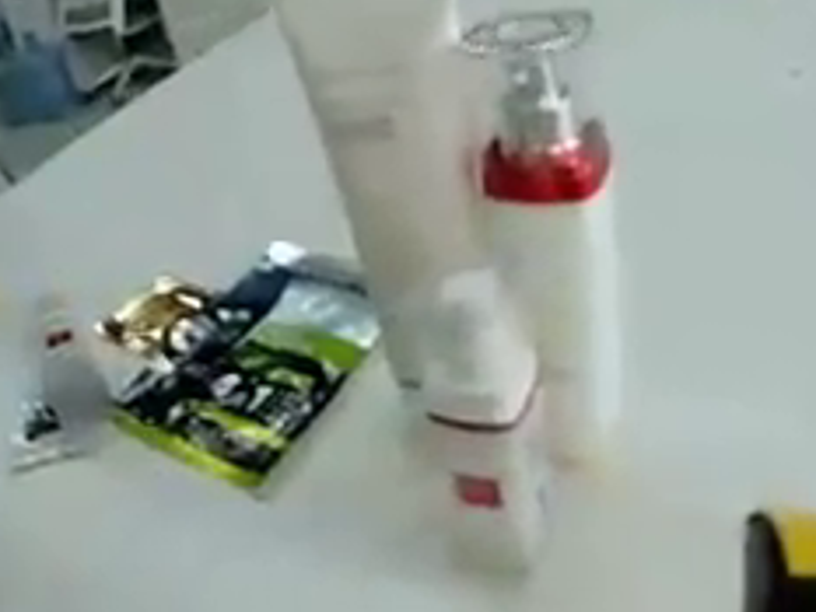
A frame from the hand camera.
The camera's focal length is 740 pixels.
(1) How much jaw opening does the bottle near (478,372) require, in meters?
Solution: Around 0.030 meters across.
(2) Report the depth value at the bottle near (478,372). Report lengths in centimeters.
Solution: 18.4 centimeters or so.
